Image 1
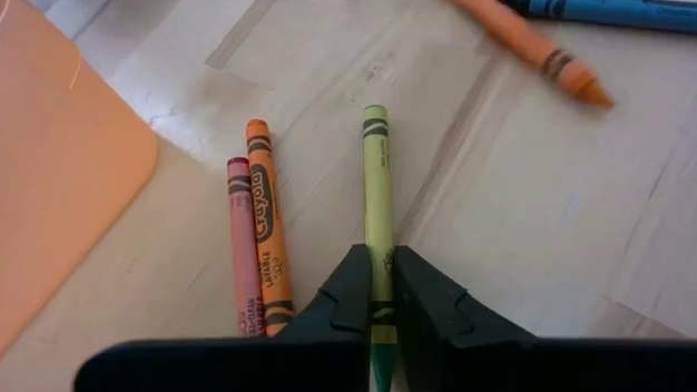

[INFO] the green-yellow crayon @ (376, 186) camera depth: 11.0 cm
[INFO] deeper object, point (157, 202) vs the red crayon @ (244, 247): point (157, 202)
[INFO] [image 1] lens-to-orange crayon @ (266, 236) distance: 11.3 cm
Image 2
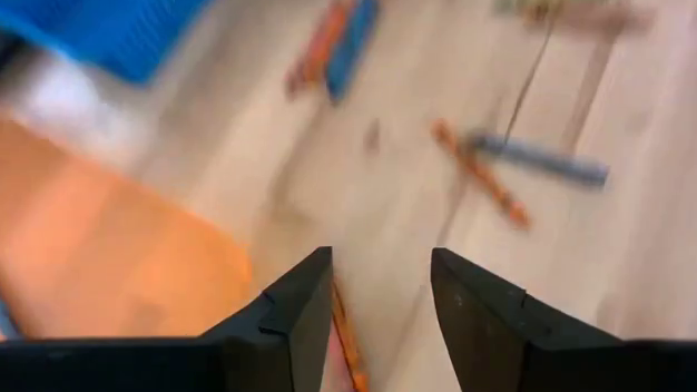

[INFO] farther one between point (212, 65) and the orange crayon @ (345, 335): point (212, 65)
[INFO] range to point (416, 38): 26.1 cm
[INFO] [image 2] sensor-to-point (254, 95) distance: 25.8 cm
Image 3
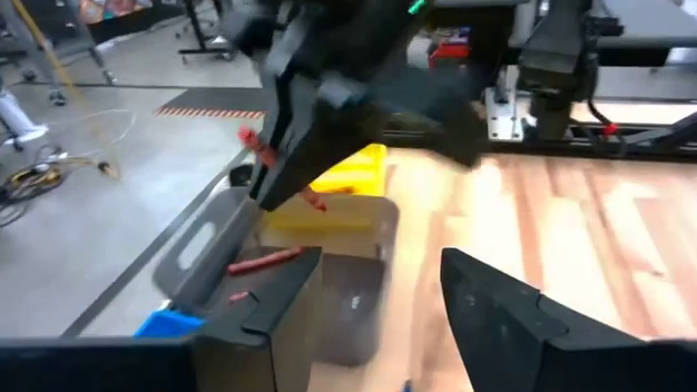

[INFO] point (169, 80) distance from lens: 354.6 cm
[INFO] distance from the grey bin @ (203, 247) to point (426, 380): 24.1 cm
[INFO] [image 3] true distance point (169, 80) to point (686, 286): 401.6 cm
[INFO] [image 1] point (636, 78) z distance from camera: 11.2 cm
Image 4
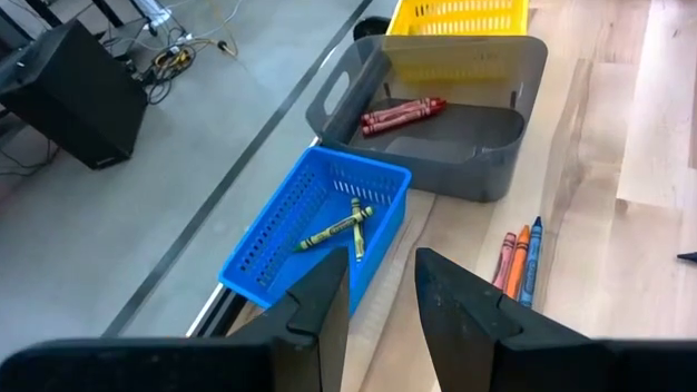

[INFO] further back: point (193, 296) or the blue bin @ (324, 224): point (193, 296)
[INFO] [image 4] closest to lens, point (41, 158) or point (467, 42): point (467, 42)
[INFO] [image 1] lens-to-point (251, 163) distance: 12.4 cm
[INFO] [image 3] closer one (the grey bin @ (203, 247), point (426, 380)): point (426, 380)
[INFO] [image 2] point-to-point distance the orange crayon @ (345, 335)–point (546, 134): 18.5 cm
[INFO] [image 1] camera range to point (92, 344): 11.8 cm
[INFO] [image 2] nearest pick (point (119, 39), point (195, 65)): point (119, 39)
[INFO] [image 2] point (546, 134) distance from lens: 23.9 cm
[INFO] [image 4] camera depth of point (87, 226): 182.4 cm
